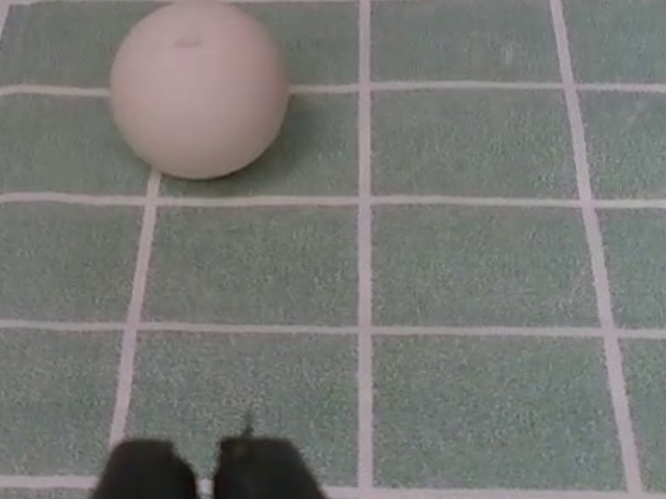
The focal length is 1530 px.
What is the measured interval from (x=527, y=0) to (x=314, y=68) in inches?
2.83

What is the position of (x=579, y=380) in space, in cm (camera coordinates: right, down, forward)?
(5.9, 3.1, 37.9)

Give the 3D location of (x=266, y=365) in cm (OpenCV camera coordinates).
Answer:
(-1.7, 2.9, 38.5)

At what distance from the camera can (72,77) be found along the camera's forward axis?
465 mm

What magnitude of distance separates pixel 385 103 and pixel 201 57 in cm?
7.4

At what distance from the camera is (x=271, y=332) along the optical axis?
39.3cm

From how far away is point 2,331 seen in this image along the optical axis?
0.39 meters

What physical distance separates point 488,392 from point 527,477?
0.082 feet

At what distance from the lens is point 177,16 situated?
40.6 centimetres

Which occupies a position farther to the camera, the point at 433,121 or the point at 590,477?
the point at 433,121

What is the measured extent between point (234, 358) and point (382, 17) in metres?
0.14

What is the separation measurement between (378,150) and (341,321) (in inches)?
2.51

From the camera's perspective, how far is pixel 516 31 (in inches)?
18.59

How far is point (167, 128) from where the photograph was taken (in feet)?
1.32

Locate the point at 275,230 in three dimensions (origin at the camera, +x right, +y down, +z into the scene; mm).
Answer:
(-16, -5, 418)

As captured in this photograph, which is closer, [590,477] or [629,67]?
[590,477]

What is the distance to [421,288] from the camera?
402 mm

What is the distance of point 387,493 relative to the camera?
0.36 m

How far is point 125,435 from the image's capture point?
370 millimetres

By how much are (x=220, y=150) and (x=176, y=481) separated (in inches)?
12.01
